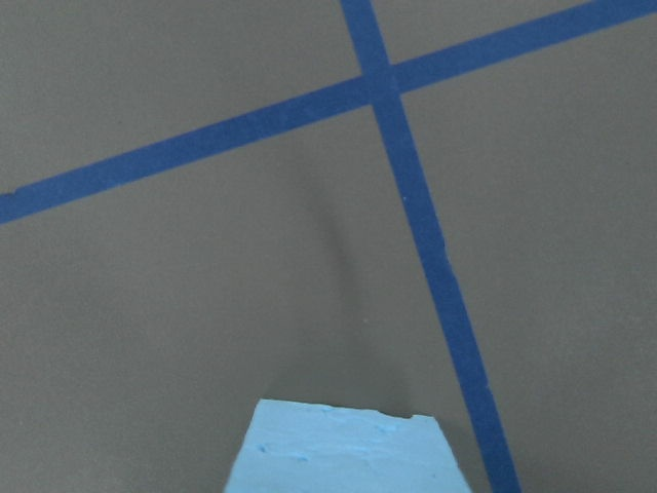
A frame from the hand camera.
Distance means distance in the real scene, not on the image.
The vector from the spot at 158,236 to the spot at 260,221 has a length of 3 cm.
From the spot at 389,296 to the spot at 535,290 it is 5 cm.
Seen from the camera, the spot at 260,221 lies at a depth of 16 cm.
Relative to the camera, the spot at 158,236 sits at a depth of 16 cm.
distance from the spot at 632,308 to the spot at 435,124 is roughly 9 cm
